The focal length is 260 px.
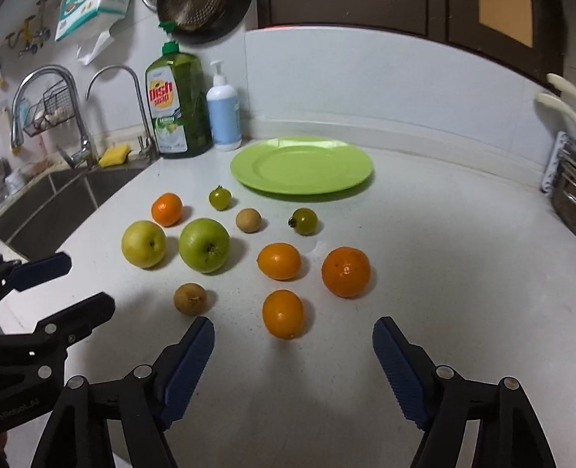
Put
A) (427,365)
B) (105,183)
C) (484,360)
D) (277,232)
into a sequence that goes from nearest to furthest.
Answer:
(427,365), (484,360), (277,232), (105,183)

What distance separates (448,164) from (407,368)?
0.509m

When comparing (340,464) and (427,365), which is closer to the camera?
(427,365)

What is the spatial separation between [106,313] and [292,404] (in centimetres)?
13.1

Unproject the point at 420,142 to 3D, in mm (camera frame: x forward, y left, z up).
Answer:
(450, -265, 188)

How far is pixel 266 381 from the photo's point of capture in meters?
0.157

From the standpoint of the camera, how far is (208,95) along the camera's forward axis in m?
0.421

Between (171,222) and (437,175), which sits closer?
(171,222)

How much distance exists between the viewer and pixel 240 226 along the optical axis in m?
0.275

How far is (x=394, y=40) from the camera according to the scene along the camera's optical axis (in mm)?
348

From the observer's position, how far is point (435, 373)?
65 millimetres

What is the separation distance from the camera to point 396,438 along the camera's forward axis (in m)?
0.116

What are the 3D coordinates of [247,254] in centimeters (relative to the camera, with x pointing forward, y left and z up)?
(25.8, 4.1, -2.0)

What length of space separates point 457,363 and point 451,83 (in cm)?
48.6

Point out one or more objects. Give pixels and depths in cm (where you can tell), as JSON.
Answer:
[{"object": "sink basket", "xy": [50, 108]}, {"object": "green plate", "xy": [303, 163], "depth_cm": 41.3}, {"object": "counter", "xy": [456, 253], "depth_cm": 24.8}]

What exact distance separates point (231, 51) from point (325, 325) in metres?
0.536

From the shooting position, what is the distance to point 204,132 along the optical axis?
0.476 meters

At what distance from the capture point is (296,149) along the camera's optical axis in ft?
1.490
